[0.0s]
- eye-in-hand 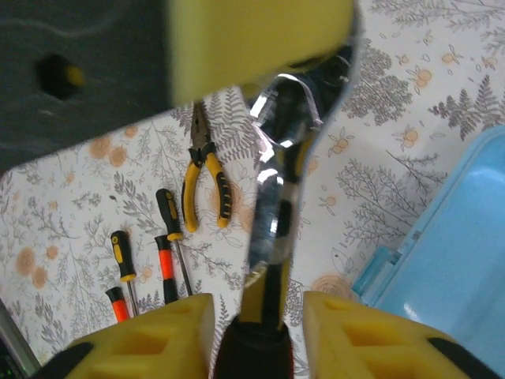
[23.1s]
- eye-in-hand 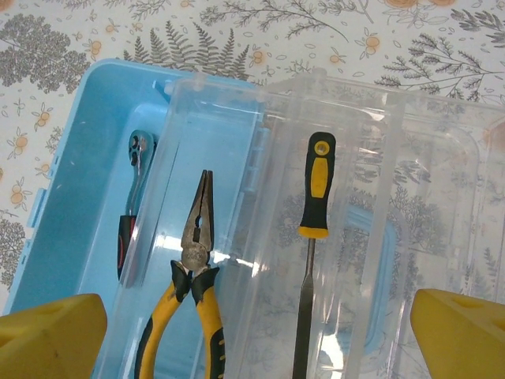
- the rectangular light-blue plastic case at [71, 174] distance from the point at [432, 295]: 271 mm
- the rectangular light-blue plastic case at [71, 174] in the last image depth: 258 mm
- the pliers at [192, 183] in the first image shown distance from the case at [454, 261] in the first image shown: 262 mm
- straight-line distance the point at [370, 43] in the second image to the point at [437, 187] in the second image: 159 mm
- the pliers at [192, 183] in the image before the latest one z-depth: 347 mm
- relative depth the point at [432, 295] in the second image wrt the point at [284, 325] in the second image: -191 mm
